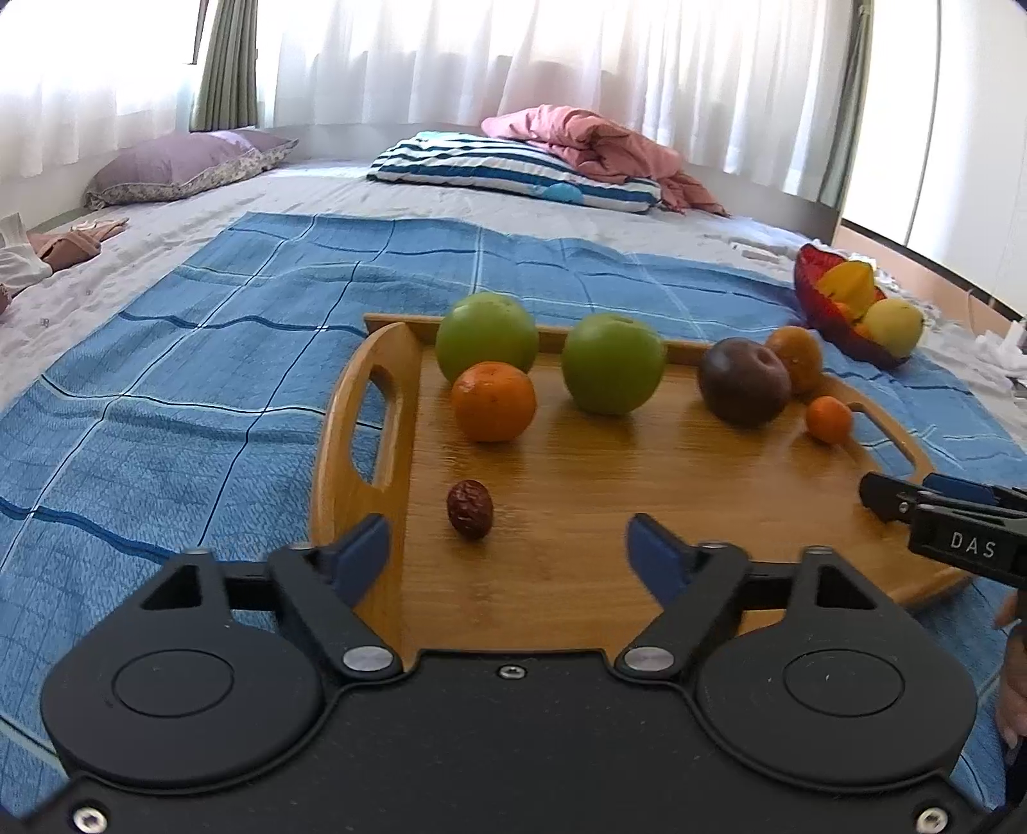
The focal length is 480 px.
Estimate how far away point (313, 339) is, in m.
0.312
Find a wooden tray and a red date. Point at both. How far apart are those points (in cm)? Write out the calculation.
Wooden tray: at (578, 488), depth ≈ 22.3 cm
Red date: at (470, 509), depth ≈ 18.1 cm
Gap across the image ≈ 4.7 cm
Depth gap = 22.3 − 18.1 = 4.2 cm
Straight-line distance = √(gap across the image² + depth gap²) = √(4.7² + 4.2²) = 6.3 cm
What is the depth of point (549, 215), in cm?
84.5
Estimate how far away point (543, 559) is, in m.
0.184
